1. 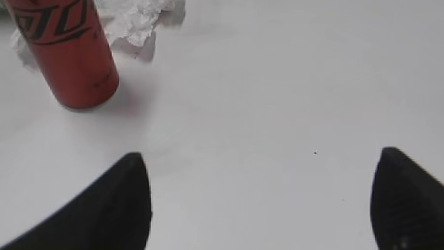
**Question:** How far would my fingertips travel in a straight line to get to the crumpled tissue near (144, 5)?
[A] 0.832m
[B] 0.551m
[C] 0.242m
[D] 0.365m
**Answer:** [D]

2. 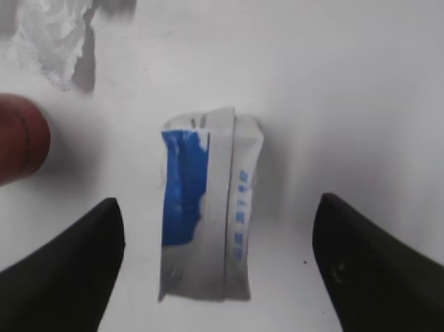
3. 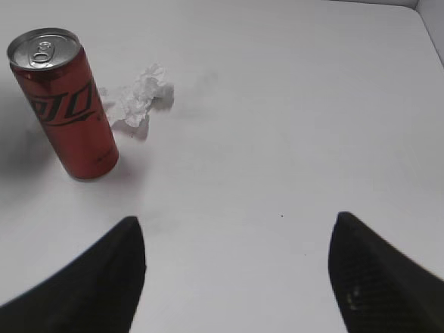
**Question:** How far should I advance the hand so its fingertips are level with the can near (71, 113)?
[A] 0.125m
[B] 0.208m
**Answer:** [B]

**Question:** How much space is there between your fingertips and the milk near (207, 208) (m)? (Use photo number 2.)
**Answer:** 0.007m.

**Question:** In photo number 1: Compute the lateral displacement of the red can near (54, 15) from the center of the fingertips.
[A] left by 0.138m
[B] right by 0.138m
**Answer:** [A]

